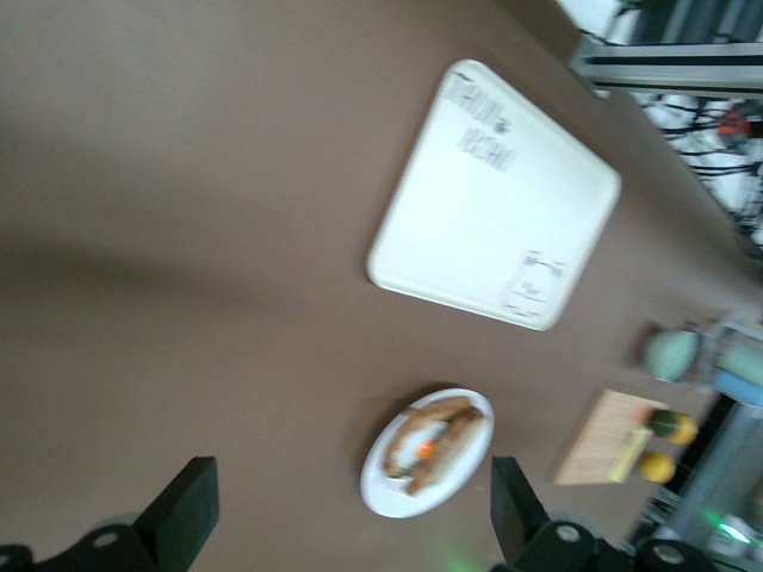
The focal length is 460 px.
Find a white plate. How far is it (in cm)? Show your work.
Location: (504, 201)
Edge pixels: (459, 307), (541, 111)
Size in the image = sqrt((541 - 459)^2 + (307 - 111)^2) = 212 px
True size ≈ 27.0 cm
Depth = focal length * true size / size in the image = 460 * 27.0 / 212 = 58.6 cm
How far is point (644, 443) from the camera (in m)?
1.220
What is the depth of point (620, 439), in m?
1.098
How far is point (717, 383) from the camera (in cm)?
119.5
